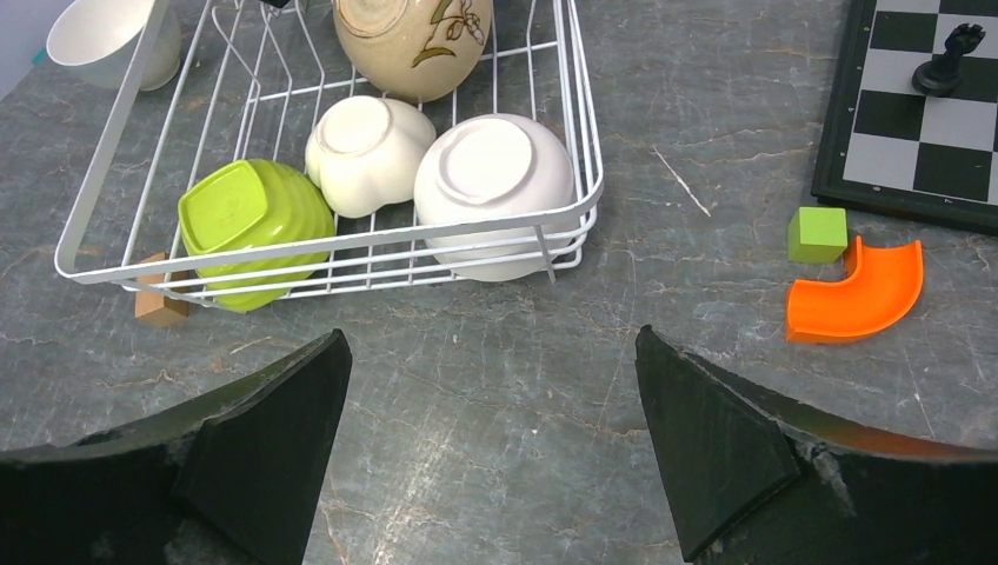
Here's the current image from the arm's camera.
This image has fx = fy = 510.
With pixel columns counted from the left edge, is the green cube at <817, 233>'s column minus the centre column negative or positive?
Positive
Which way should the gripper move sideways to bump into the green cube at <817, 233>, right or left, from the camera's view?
Right
